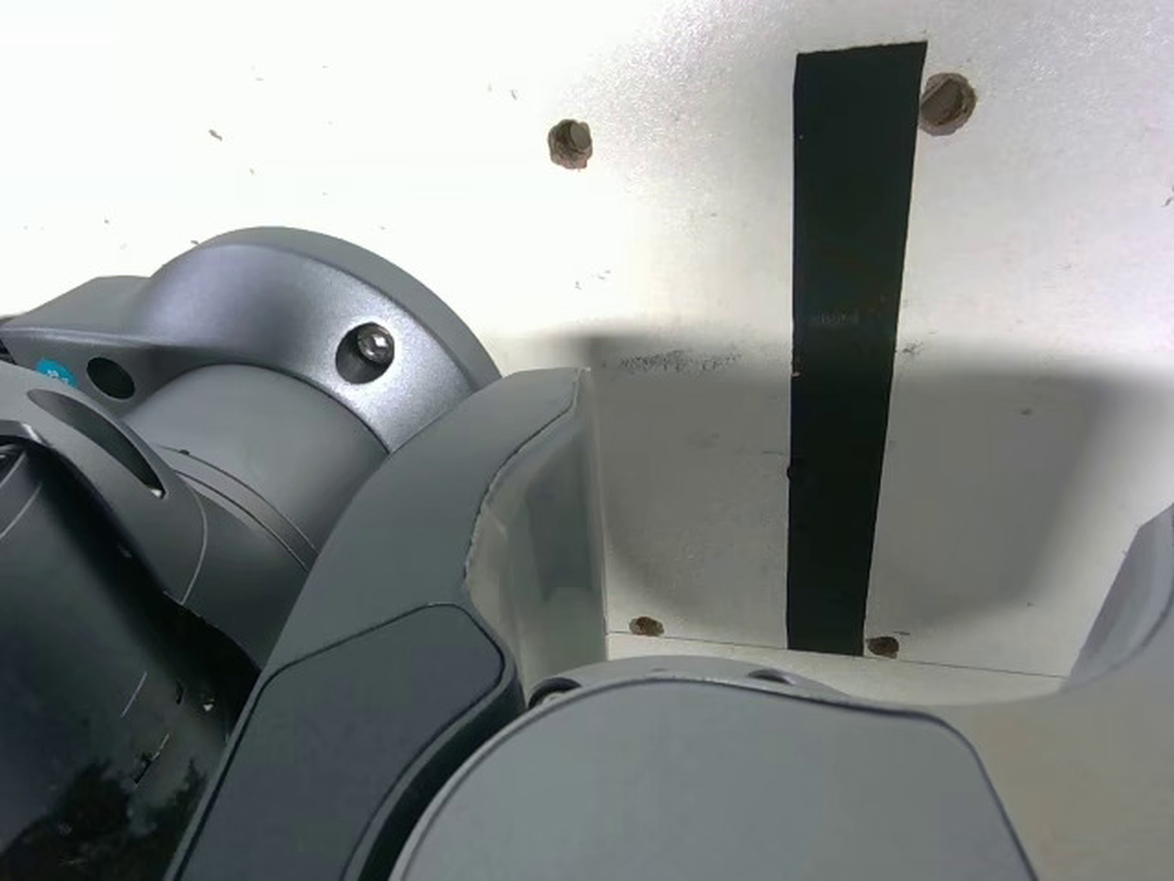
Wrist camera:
Would you say the black strip at column 857, row 92 is wider than 8 millimetres?
Yes.
